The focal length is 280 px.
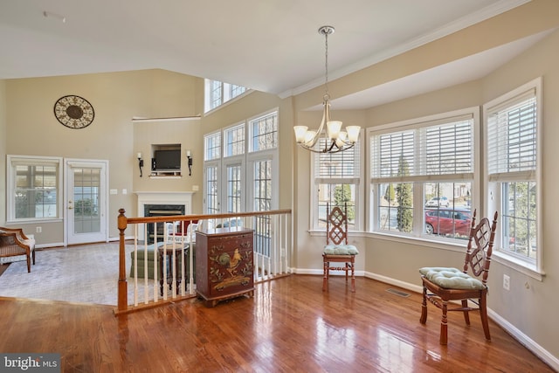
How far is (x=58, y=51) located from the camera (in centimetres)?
303

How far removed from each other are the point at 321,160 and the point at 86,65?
127 inches

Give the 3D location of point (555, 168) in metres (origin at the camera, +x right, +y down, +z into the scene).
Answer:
(2.05, -0.14, 2.11)

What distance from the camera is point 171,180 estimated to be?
7.45 m

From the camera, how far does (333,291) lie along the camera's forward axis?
11.7 ft

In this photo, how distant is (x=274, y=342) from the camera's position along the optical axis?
7.73 feet

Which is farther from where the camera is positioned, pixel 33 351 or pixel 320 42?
pixel 320 42

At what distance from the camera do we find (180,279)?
4027mm

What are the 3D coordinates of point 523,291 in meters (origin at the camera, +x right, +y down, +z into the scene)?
(2.08, 0.89, 2.42)

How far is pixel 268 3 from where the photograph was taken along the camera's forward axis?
2252 mm

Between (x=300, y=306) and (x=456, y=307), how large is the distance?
5.57 ft

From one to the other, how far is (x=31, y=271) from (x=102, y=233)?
230 centimetres

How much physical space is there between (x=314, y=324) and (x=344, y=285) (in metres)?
1.22

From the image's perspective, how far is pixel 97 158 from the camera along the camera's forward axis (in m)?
6.97

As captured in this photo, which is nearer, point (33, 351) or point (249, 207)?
point (33, 351)

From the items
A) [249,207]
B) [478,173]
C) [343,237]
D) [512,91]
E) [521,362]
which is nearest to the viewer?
[521,362]

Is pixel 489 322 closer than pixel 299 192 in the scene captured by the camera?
Yes

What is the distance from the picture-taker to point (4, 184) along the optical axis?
5.90 meters

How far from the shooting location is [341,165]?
4.21 m

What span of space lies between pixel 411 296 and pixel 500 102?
2.28 m

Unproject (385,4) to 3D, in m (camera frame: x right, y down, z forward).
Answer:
(0.85, -1.46, 2.28)

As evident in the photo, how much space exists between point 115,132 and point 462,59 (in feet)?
24.4

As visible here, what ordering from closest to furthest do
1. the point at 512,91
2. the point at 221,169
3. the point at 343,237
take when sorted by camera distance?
the point at 512,91 → the point at 343,237 → the point at 221,169
